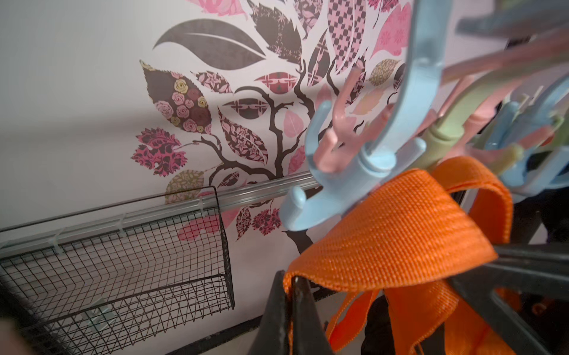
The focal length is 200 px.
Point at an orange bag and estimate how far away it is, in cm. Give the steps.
Position in the image: (407, 239)
Endpoints: (298, 257), (497, 255)
Apparent span = √((497 - 298)² + (257 - 255)²) = 199 px
True span ≈ 8.6 cm
Depth = focal length · true span / apparent span = 200 · 8.6 / 199 = 8.6 cm
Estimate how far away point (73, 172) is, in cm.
31.8
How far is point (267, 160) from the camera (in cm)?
44.7
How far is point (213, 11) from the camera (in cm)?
30.2
